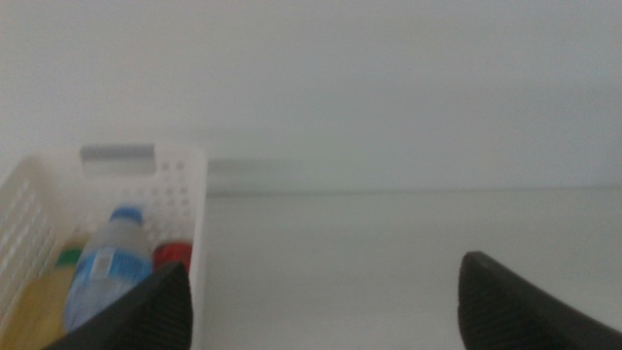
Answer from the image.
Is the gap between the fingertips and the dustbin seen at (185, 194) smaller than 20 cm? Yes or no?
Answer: no
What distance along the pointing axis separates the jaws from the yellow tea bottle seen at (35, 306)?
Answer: Something like 25.8 cm.
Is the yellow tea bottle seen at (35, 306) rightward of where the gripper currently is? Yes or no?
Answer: no
